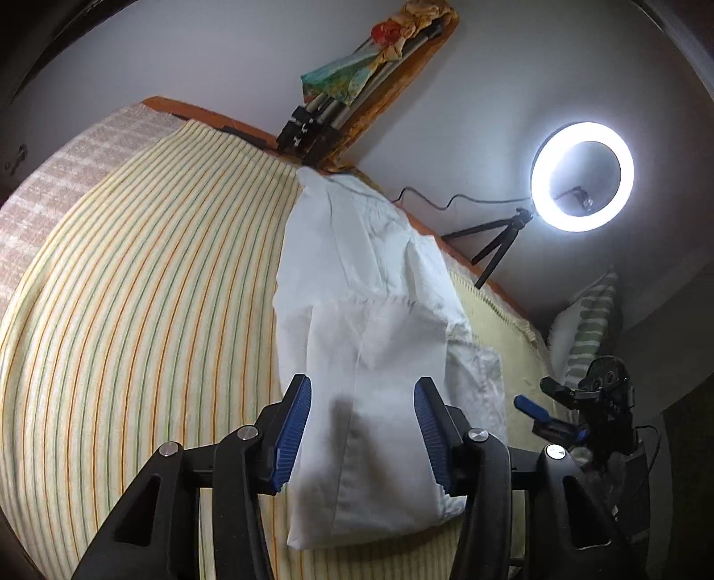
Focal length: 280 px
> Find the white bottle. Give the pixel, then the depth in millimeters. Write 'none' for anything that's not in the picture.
none
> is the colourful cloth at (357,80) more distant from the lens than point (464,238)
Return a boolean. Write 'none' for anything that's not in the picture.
False
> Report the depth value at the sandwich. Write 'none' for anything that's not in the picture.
none
